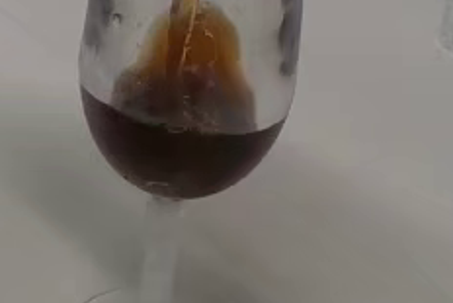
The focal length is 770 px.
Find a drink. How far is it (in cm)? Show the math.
Position in the image: (172, 159)
Edges: (95, 139), (257, 165)
Size in pixels = √((257 − 95)² + (165 − 139)²) = 164 px
Physical size ≈ 5.6 cm
Depth = focal length × physical size / size in pixels = 770 × 5.6 / 164 = 26.3 cm
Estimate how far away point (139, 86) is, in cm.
23.9
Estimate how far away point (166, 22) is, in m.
0.229
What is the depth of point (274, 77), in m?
0.251
